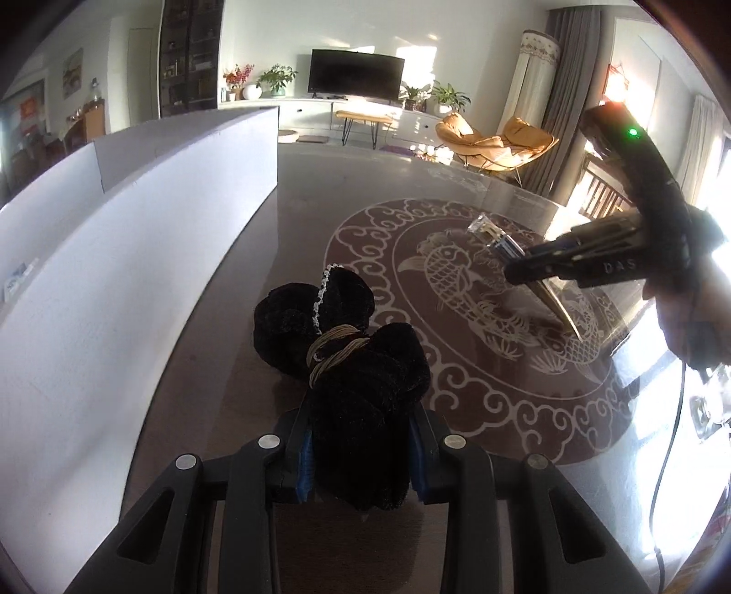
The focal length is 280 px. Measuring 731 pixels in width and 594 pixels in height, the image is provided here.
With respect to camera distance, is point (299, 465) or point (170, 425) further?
point (170, 425)

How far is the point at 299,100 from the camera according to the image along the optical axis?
2.058 meters

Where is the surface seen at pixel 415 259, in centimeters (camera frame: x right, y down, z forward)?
(4.9, -4.5, 22.9)

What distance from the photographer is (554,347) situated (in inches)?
7.09

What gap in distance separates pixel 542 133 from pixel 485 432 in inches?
93.57

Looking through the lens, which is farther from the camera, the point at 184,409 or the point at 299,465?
the point at 184,409

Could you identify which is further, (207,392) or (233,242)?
(233,242)

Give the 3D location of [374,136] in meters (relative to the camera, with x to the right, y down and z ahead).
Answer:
(0.166, -1.647, 2.247)

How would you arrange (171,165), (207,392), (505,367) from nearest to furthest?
(171,165), (207,392), (505,367)

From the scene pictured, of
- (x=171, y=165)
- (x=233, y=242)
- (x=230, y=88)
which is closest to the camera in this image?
(x=171, y=165)

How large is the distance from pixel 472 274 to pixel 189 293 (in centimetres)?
21.5

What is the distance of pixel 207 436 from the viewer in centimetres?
11.4

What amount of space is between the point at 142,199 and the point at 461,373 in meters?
0.186

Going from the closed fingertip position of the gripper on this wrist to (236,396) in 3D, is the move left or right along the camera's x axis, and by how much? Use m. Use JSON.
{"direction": "left", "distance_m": 0.060}

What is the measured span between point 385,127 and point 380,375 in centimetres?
280.4

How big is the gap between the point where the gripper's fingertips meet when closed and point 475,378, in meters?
0.074

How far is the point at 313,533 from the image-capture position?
3.62 inches

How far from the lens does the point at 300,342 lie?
108 millimetres

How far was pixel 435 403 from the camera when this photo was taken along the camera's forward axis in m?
0.141

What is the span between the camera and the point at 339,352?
0.319 feet

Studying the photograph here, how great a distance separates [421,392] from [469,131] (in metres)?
2.386

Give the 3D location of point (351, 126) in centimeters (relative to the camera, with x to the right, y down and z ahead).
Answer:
(-4.5, -173.4, 220.5)

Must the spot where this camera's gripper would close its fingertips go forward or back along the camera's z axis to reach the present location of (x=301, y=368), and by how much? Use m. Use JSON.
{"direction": "back", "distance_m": 0.022}

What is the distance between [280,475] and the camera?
6.4cm

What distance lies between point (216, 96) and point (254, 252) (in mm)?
3052

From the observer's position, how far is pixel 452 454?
69mm

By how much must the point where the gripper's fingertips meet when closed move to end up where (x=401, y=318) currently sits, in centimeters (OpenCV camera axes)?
(2.9, -3.2, 4.9)
